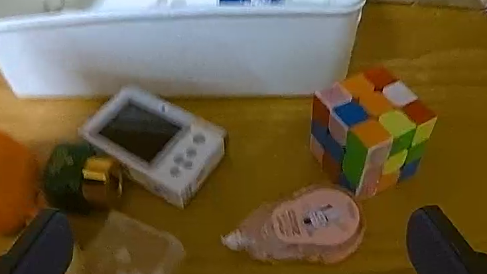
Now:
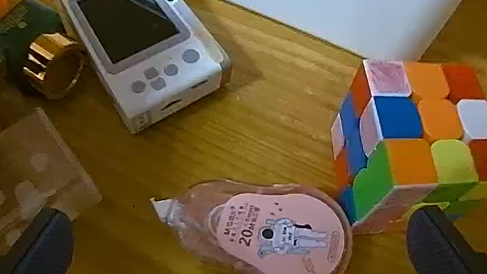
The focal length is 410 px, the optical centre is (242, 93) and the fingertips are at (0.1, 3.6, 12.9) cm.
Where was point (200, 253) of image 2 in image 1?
[272, 254]
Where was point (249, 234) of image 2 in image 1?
[296, 227]
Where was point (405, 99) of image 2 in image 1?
[350, 102]
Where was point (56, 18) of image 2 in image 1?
[90, 149]
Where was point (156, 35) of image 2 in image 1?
[167, 134]
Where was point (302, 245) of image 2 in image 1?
[332, 218]
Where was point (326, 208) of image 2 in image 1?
[334, 191]
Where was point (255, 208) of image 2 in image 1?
[291, 210]
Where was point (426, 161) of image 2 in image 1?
[379, 129]
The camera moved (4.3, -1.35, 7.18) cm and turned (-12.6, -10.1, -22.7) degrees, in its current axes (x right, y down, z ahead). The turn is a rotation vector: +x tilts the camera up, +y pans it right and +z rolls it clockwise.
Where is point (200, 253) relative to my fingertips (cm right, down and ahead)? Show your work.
Match in image 1: (272, 254)
Lens distortion: small
Corrected for the turn = (272, 254) rotated by (12.6, 10.1, 22.7) degrees = (295, 173)
Parallax in x = 295 - 200 = 95 px
Pixels from centre = 295 - 242 = 53 px
Depth = (focal length * move right - pixels from centre * move ahead) / parallax = (410 * 4.3 - 53 * 7.18) / 95 = (1763 - 380.54) / 95 = 1382.46 / 95 = 14.6 cm
Right of the camera: about -1.6 cm
Down from the camera: about 6.0 cm
From the fingertips = (right, down, depth) - fingertips = (-1.6, 6.0, 14.6) - (0.1, 3.6, 12.9) = (-1.7, 2.4, 1.7) cm
Would the fingertips close on that exact spot? no
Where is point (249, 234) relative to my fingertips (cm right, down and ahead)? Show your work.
Match in image 1: (296, 227)
Lens distortion: small
Corrected for the turn = (296, 227) rotated by (12.6, 10.1, 22.7) degrees = (327, 161)
Parallax in x = 327 - 249 = 78 px
Pixels from centre = 327 - 242 = 85 px
Depth = (focal length * move right - pixels from centre * move ahead) / parallax = (410 * 4.3 - 85 * 7.18) / 78 = (1763 - 610.3) / 78 = 1152.7 / 78 = 14.8 cm
Right of the camera: about 0.2 cm
Down from the camera: about 5.3 cm
From the fingertips = (right, down, depth) - fingertips = (0.2, 5.3, 14.8) - (0.1, 3.6, 12.9) = (0.1, 1.7, 1.9) cm
Would the fingertips close on that exact spot? no
